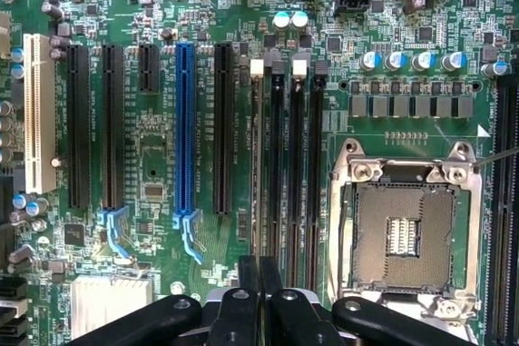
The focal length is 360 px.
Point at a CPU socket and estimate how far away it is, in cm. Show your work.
Location: (402, 228)
Edge pixels: (327, 236), (479, 241)
Size in the image = sqrt((479 - 327)^2 + (241 - 236)^2) = 152 px
True size ≈ 7.8 cm
Distance from the camera = focal length * true size / size in the image = 360 * 7.8 / 152 = 18.5 cm
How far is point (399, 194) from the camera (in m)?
0.187
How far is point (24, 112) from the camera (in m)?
0.204
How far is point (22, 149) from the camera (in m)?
0.207
